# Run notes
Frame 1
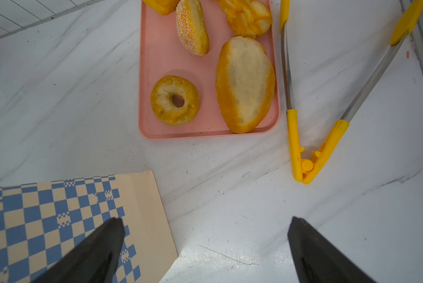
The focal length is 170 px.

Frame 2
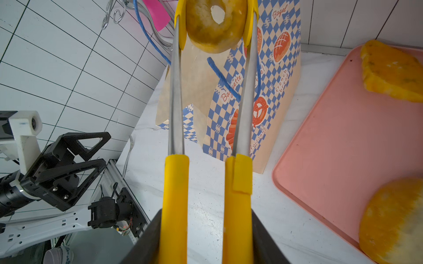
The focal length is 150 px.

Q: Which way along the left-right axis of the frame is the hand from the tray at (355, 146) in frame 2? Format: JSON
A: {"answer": "left"}
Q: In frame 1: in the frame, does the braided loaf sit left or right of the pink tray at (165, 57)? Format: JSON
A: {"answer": "right"}
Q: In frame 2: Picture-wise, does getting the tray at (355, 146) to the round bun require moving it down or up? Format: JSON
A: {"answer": "up"}
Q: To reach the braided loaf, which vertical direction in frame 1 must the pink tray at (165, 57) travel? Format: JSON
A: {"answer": "up"}
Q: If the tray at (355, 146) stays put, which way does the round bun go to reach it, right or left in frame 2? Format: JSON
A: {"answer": "right"}
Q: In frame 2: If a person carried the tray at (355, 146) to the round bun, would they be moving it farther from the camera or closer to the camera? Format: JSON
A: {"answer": "closer"}
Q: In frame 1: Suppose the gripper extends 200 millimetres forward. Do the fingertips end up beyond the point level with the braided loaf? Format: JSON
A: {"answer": false}
